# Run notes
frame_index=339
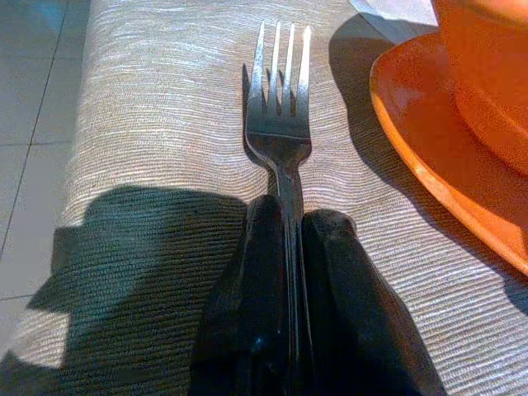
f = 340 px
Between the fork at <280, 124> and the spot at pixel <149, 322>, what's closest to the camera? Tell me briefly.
Looks like the spot at pixel <149, 322>.

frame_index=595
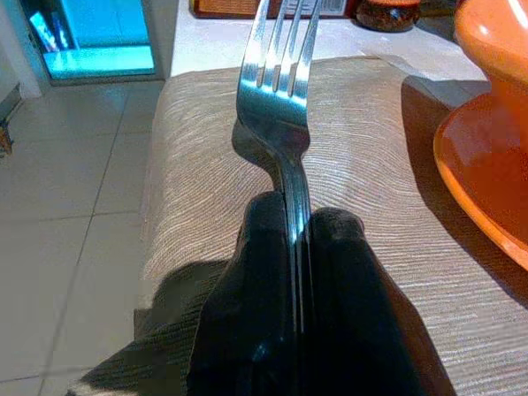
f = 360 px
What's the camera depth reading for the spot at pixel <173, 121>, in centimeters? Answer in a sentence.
That's 20.4 centimeters.

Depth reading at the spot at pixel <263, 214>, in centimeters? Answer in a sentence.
The camera is 8.8 centimeters from the spot at pixel <263, 214>.

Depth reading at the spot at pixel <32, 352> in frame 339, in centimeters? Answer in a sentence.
The camera is 8.1 centimeters from the spot at pixel <32, 352> in frame 339.

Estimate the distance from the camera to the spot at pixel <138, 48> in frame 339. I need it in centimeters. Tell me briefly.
Somewhere near 15.6 centimeters.

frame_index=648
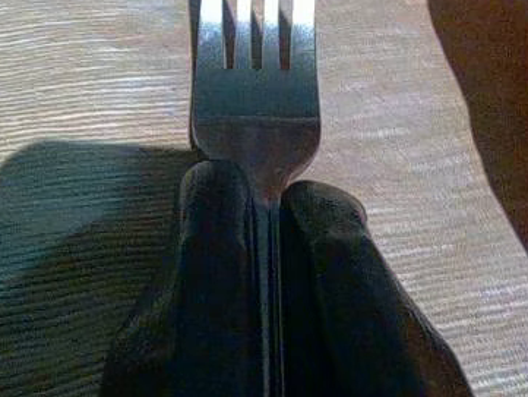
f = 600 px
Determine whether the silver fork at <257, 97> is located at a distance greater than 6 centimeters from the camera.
yes

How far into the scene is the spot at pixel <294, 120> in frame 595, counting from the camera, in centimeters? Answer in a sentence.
It's roughly 14.3 centimeters from the lens.

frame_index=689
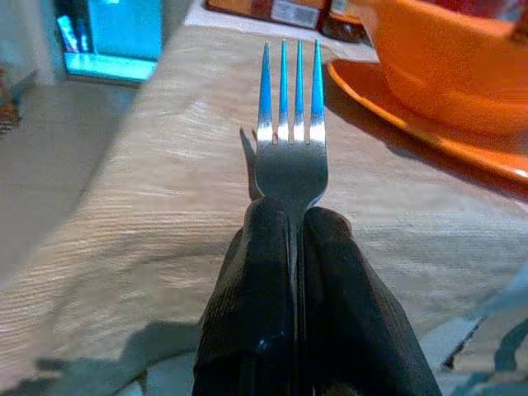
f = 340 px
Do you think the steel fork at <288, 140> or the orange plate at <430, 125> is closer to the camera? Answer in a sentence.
It's the steel fork.

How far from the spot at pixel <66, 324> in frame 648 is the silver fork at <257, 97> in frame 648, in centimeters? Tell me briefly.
Roughly 6.0 centimeters.

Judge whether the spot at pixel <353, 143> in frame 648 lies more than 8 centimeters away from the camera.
yes

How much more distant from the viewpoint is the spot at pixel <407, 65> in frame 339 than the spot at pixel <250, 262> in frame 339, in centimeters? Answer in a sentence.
I'd say 7.4 centimeters.

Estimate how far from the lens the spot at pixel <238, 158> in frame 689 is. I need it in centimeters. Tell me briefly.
About 14.5 centimeters from the camera.

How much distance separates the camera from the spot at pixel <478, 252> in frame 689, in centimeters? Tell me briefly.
Estimated at 15.3 centimeters.

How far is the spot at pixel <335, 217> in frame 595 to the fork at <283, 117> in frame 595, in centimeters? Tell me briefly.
Approximately 6.5 centimeters.

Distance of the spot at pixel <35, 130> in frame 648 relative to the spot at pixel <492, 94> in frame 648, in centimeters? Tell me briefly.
About 10.2 centimeters.

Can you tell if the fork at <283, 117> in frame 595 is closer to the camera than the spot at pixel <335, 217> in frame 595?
no

